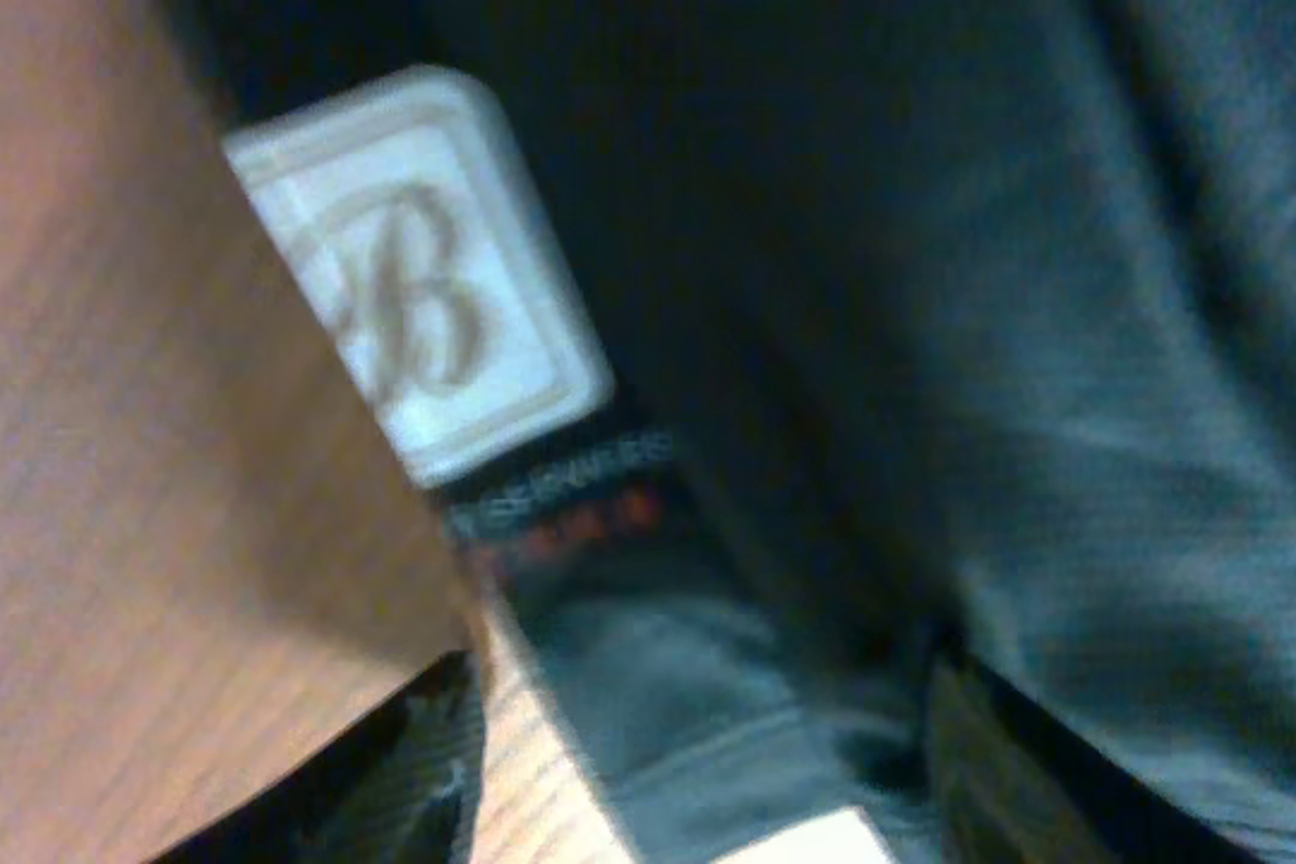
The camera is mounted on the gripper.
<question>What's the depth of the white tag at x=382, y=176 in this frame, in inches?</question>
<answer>2.9 inches</answer>
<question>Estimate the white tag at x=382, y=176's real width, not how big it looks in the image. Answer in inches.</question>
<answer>1.0 inches</answer>
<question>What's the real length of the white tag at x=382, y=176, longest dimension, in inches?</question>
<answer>1.5 inches</answer>
